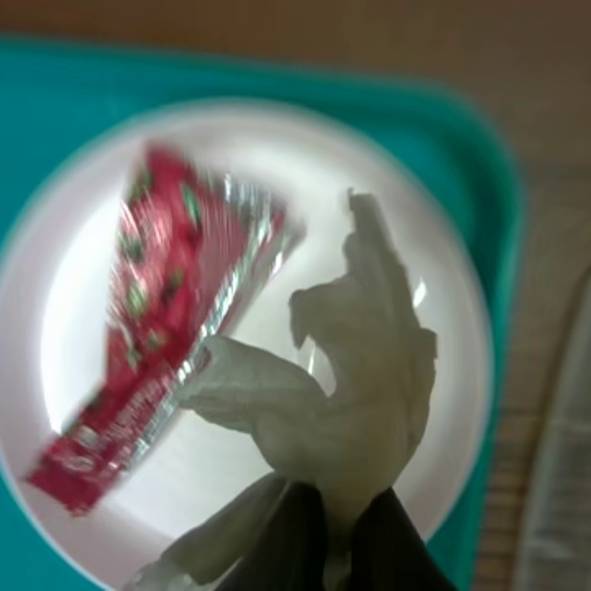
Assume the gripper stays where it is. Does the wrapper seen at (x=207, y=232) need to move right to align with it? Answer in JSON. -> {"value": true}
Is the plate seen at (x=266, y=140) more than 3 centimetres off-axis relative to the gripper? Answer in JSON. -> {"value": true}
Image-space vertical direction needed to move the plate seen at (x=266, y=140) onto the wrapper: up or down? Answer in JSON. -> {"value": "down"}
